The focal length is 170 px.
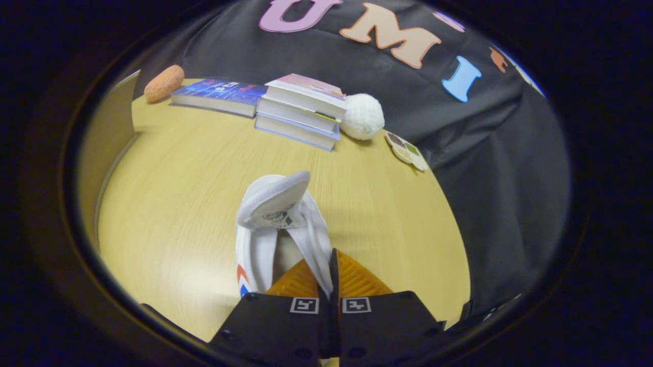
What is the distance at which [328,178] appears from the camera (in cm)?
27.9

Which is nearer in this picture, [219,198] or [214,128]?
[219,198]

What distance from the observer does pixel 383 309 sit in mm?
57

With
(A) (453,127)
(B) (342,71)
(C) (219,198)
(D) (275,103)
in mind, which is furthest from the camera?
(A) (453,127)

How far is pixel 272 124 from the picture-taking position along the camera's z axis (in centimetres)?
27.9

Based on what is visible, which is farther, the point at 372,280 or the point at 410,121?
the point at 410,121

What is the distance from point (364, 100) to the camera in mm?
335

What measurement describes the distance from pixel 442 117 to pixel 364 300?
0.848m

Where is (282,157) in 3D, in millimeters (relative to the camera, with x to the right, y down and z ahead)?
(-79, -62, 266)

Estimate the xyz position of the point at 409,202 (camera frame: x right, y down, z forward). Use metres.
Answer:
(0.174, 0.031, 0.341)

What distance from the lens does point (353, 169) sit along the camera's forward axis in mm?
324

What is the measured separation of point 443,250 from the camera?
0.293 meters

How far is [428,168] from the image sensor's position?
21.20 inches

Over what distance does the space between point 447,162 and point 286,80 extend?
90.0 centimetres

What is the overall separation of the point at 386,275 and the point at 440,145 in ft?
2.634

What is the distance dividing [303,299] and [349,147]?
359 millimetres

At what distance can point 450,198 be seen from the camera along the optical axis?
0.806m

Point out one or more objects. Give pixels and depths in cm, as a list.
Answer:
- white knitted ball (363, 116): 34.3 cm
